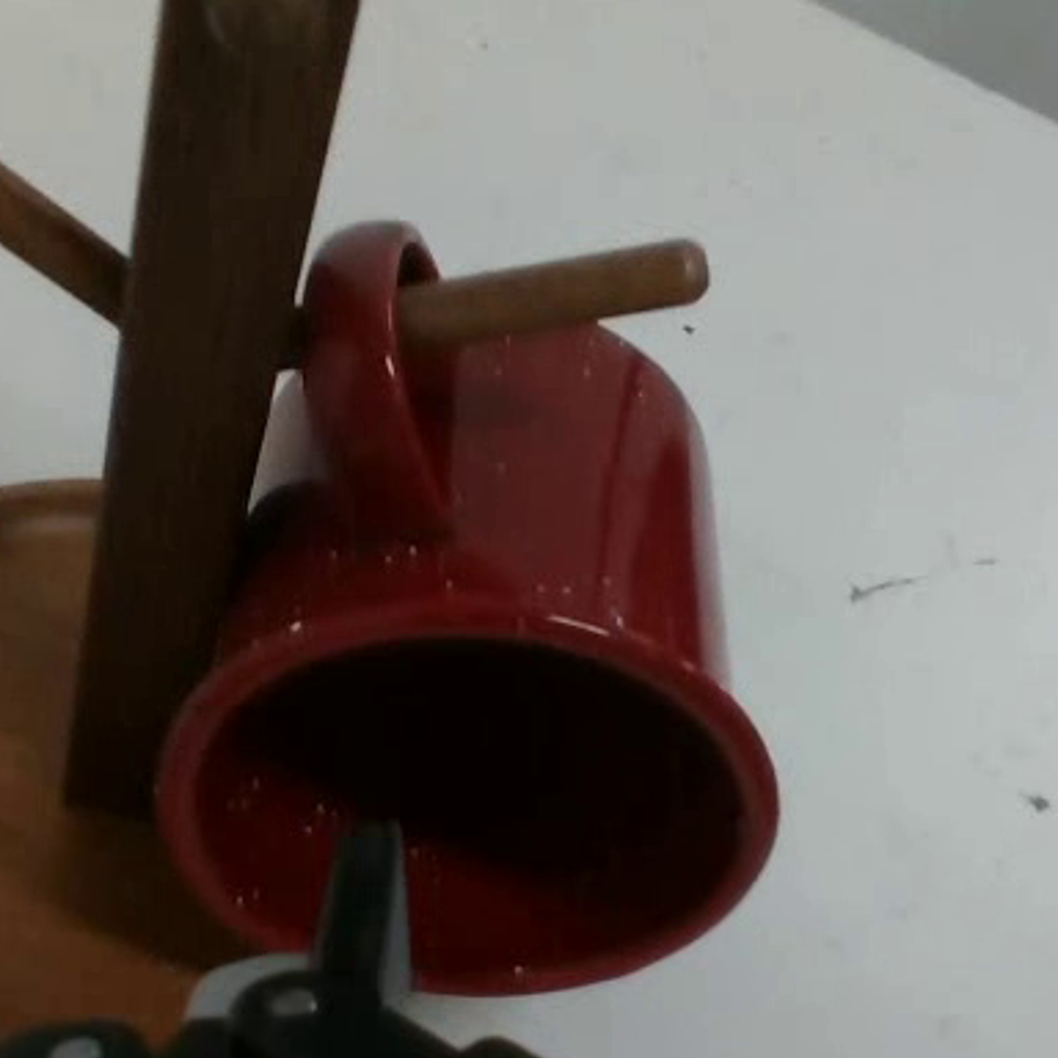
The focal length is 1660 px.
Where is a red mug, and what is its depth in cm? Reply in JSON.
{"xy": [577, 750], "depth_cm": 32.6}
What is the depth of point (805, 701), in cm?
40.9
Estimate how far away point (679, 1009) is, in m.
0.351
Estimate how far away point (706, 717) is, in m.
0.242
